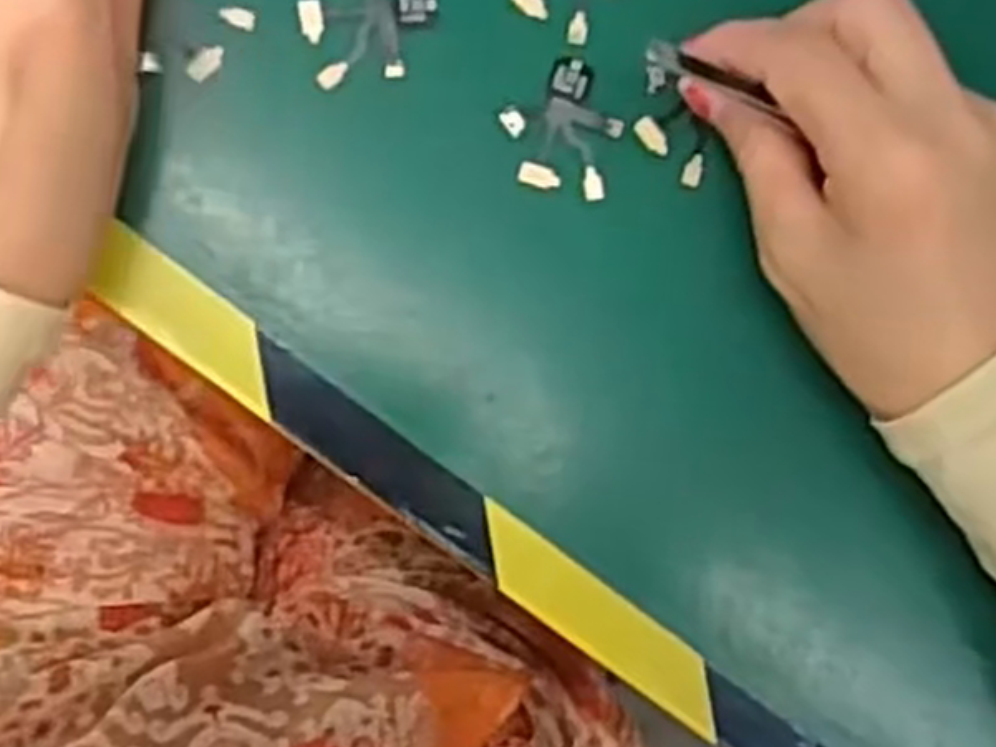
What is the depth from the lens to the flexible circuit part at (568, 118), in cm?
34.5
